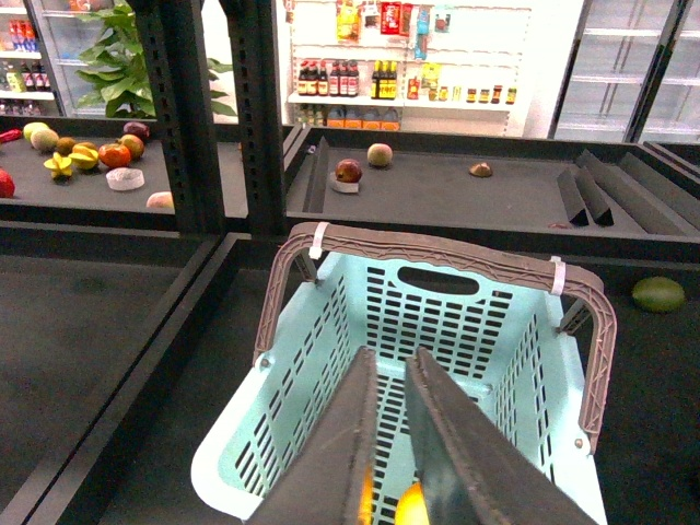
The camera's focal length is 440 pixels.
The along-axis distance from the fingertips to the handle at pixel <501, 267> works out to 223 millimeters.
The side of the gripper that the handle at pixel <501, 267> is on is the right.
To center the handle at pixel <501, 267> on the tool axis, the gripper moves 112 millimeters to the right and 103 millimeters down.
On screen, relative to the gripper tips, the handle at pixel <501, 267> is higher.
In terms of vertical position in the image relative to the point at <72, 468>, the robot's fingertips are further up.
